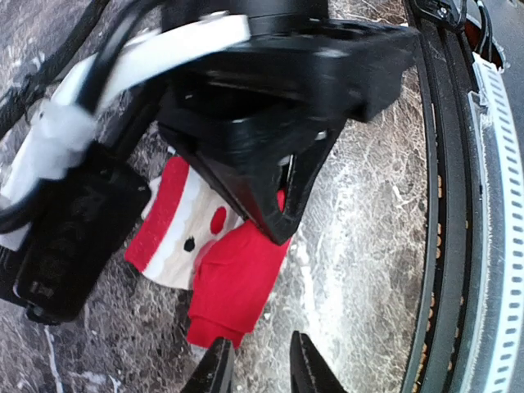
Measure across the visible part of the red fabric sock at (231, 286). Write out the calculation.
Actual size ≈ 3.7 cm
Edge pixels: (196, 271), (265, 302)
Size in the image = √((265 - 196)² + (302 - 271)²) = 76 px
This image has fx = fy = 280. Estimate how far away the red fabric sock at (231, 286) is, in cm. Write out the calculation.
Distance = focal length · actual size / size in the image = 280 · 3.7 / 76 = 13.6 cm
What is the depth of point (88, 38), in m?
0.195
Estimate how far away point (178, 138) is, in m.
0.095
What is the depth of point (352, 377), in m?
0.141
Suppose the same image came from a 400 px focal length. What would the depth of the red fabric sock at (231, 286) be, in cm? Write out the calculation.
Distance = focal length · actual size / size in the image = 400 · 3.7 / 76 = 19.5 cm
